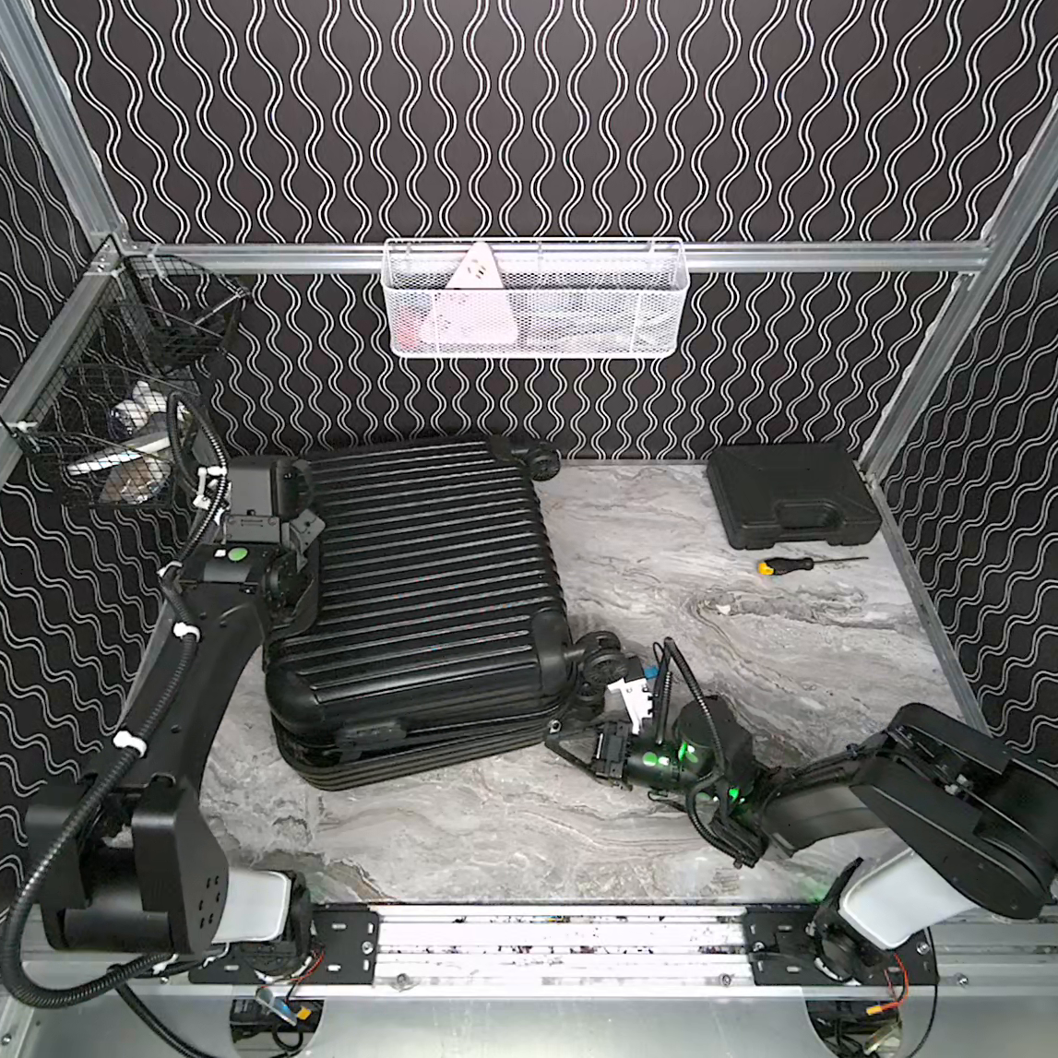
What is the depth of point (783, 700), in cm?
94.4
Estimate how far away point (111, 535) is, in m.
0.953
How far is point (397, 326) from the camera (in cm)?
90.5
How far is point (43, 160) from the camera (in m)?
0.824
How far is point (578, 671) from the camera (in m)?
0.771
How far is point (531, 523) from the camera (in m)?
0.873
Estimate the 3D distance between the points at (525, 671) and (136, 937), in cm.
42.3
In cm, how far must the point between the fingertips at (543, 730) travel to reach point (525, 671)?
9.8
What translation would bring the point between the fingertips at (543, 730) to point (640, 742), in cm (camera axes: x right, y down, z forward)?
10.3, -0.1, -5.5
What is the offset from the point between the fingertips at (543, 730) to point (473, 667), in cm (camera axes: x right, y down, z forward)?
-7.9, -8.5, -5.8
